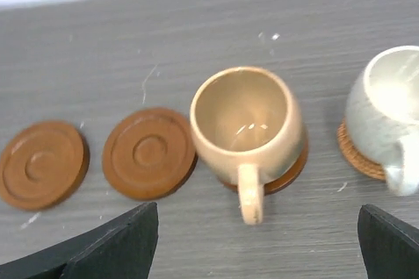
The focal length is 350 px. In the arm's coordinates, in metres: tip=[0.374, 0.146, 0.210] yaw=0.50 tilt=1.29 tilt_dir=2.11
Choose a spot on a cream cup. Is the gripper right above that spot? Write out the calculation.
Cream cup: pixel (407, 97)
Going straight down, the gripper lands at: (286, 272)
Offset right in the picture ≈ 0.125 m
Offset up in the picture ≈ 0.156 m
Picture right, in the arm's axes = (cos(yaw), sin(yaw)) = (cos(0.50), sin(0.50)) = (0.878, 0.479)
Picture up, in the arm's axes = (-sin(yaw), cos(yaw)) = (-0.479, 0.878)
Move = offset right × picture right + offset up × picture up = 0.125 × (0.878, 0.479) + 0.156 × (-0.479, 0.878) = (0.035, 0.197) m
New position = tip + move = (0.374, 0.146) + (0.035, 0.197) = (0.409, 0.343) m
Length of the move = √(0.035² + 0.197²) = 0.200 m
Lined up (within 0.02 m)? 0.200 ≥ 0.02, so no
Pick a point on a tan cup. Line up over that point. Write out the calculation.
Tan cup: pixel (246, 123)
Going straight down, the gripper lands at: (286, 272)
Offset right in the picture ≈ -0.035 m
Offset up in the picture ≈ 0.146 m
Picture right, in the arm's axes = (cos(yaw), sin(yaw)) = (cos(0.50), sin(0.50)) = (0.878, 0.479)
Picture up, in the arm's axes = (-sin(yaw), cos(yaw)) = (-0.479, 0.878)
Move = offset right × picture right + offset up × picture up = -0.035 × (0.878, 0.479) + 0.146 × (-0.479, 0.878) = (-0.101, 0.111) m
New position = tip + move = (0.374, 0.146) + (-0.101, 0.111) = (0.273, 0.257) m
Length of the move = √((-0.101)² + 0.111²) = 0.150 m
Lined up before the move (within 0.02 m)? 0.150 ≥ 0.02, so no
